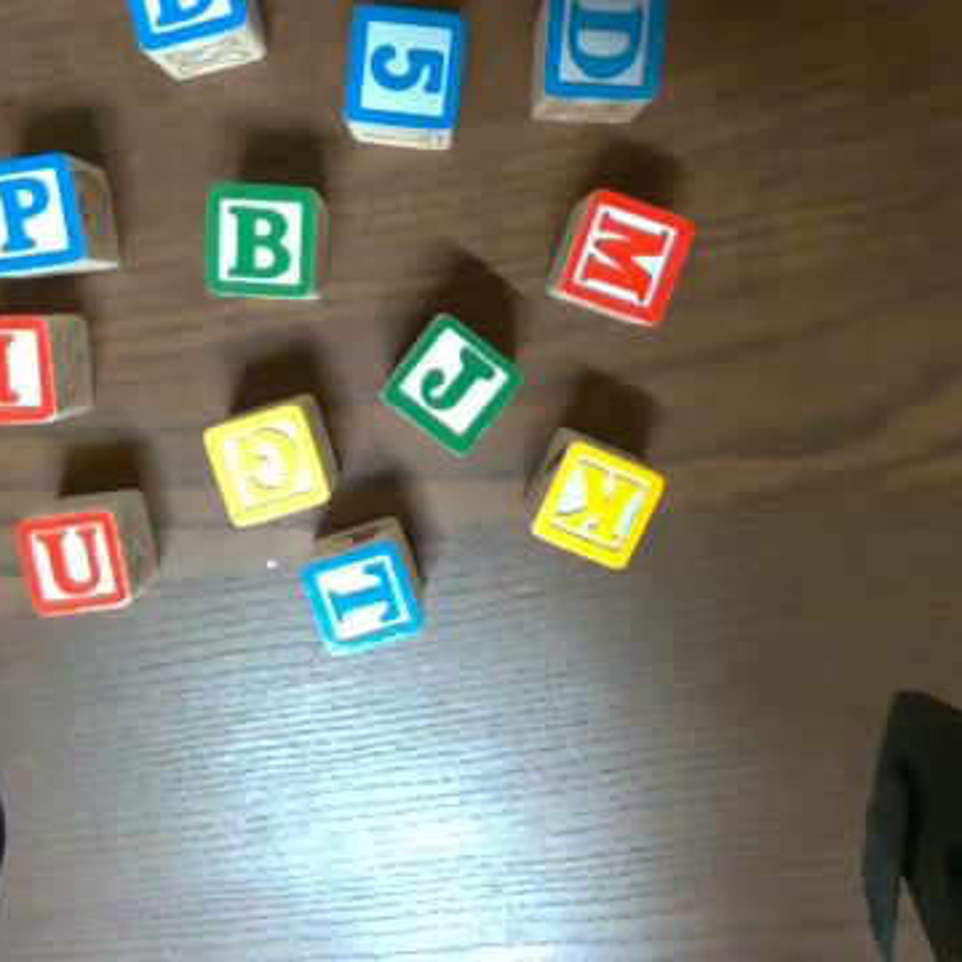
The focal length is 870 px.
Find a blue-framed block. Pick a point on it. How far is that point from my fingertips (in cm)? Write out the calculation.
Where the fingertips would meet: pixel (407, 795), depth ≈ 9.5 cm
Blue-framed block: pixel (407, 121), depth ≈ 23.4 cm
Ahead = object depth − fingertip depth = 23.4 − 9.5 = 13.9 cm
Right of the fingertips ≈ 0.0 cm
Down from the fingertips ≈ -13.1 cm
Straight-line distance = √(ahead² + right² + down²) = √(13.9² + 0.0² + (-13.1)²) = 19.1 cm
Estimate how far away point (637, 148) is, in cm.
26.2
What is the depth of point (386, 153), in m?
0.26
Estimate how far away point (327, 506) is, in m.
0.28
